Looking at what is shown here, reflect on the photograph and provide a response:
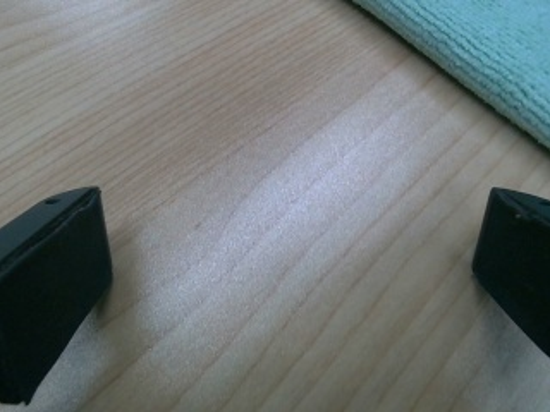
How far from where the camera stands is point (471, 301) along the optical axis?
9.4 centimetres

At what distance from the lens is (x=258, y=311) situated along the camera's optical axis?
91 mm

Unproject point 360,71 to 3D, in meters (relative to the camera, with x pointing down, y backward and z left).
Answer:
(-0.044, -0.122, -0.028)

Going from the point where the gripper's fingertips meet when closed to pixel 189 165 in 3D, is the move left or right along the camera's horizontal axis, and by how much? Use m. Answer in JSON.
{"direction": "left", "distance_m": 0.032}

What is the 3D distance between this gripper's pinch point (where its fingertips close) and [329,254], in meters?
0.017

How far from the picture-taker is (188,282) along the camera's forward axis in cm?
9.3

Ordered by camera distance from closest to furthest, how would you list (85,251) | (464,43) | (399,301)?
1. (85,251)
2. (399,301)
3. (464,43)

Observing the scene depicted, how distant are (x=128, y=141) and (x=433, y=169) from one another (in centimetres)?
9.0

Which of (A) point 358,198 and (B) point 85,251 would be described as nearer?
(B) point 85,251

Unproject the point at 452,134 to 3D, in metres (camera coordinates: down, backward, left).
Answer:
(-0.022, -0.113, -0.054)

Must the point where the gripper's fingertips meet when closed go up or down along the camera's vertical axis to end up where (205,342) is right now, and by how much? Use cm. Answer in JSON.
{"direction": "down", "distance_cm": 2.6}

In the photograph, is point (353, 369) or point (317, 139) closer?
point (353, 369)

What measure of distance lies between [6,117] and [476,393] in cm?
14.8

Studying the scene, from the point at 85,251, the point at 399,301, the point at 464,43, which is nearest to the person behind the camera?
the point at 85,251

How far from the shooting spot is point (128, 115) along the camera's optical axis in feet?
0.367

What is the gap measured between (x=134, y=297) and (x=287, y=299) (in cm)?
3.8

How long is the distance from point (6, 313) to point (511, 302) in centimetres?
9.2

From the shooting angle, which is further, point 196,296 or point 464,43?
point 464,43

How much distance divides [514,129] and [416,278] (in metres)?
0.059

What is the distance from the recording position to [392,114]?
115 mm

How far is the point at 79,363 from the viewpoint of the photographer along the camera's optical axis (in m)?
0.085

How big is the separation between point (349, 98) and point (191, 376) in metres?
0.091

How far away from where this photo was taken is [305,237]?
0.325 ft

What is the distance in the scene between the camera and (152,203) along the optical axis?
10.1 centimetres

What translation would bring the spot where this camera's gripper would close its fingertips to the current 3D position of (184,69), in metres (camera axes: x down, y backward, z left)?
(-0.051, -0.007, 0.037)

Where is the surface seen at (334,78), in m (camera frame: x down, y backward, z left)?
(-0.041, -0.120, -0.019)

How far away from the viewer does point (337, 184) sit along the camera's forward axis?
0.346ft
